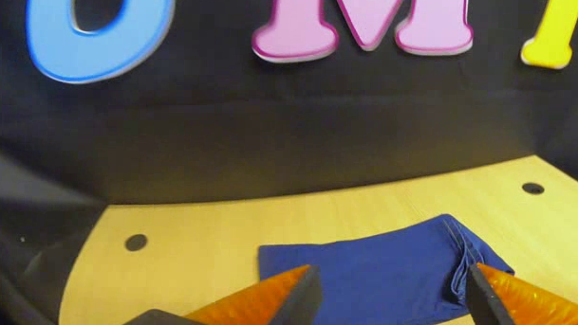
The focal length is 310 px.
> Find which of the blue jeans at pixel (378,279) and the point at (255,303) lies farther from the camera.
The blue jeans at pixel (378,279)
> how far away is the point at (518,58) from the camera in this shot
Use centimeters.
42.0 cm
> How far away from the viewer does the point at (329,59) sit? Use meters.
0.426 m
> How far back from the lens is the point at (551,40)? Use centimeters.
38.5 cm
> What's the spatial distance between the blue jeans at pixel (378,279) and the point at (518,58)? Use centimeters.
51.4 cm
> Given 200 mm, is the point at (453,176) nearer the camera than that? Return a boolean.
False
